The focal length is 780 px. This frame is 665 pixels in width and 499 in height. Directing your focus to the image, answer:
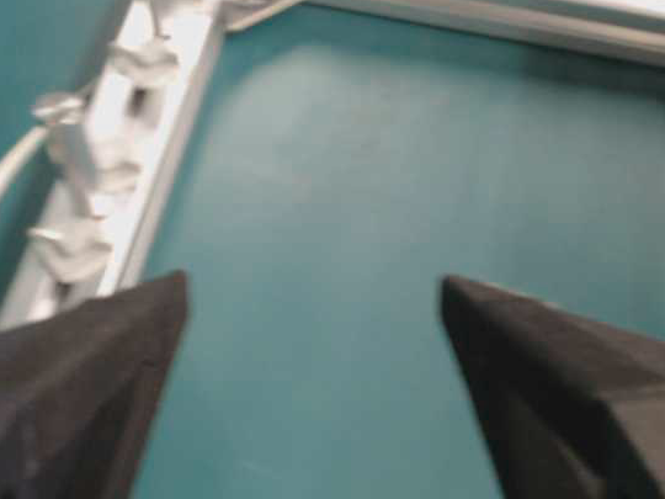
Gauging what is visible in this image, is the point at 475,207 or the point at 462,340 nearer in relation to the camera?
the point at 462,340

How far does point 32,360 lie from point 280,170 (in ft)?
0.704

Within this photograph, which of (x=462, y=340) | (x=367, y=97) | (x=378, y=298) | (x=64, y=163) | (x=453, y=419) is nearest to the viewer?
(x=462, y=340)

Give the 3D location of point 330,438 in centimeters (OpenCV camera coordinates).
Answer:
(-0.1, 6.3, 26.3)

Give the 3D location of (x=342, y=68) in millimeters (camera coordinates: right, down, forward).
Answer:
(5, -79, 344)

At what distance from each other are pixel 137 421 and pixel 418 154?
0.212m

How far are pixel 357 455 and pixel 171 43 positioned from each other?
6.60 inches

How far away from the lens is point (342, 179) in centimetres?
31.6

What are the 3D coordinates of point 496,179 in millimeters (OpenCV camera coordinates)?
(67, -28, 321)

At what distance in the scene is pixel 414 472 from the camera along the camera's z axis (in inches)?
10.21

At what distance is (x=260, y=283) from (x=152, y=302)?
0.475ft

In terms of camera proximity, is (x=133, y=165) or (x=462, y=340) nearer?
(x=462, y=340)

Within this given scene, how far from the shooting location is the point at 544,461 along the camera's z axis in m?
0.129

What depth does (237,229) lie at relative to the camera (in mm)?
300

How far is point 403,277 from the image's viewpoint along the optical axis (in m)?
0.296

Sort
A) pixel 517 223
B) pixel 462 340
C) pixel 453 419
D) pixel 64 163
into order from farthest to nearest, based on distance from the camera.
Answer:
pixel 517 223, pixel 453 419, pixel 64 163, pixel 462 340

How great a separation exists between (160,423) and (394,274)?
0.101m

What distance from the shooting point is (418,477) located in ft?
0.848

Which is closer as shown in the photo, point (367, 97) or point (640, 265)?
point (640, 265)

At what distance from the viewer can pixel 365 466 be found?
0.259 meters

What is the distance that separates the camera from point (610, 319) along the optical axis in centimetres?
29.4

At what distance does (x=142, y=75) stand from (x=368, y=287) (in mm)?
116

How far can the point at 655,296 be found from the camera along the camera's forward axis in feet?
0.984
